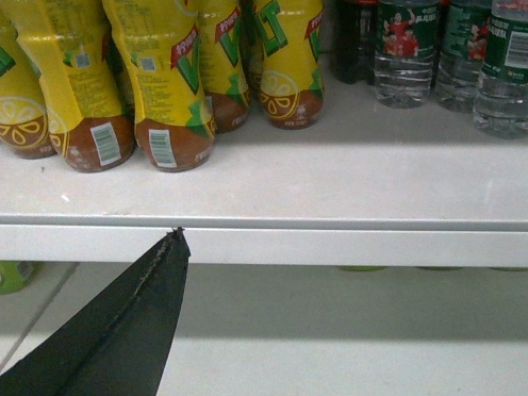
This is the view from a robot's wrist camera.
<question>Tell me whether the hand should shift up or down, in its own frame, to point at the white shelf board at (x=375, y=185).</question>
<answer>down</answer>
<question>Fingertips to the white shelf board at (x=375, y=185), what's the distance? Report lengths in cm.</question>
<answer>26.4</answer>
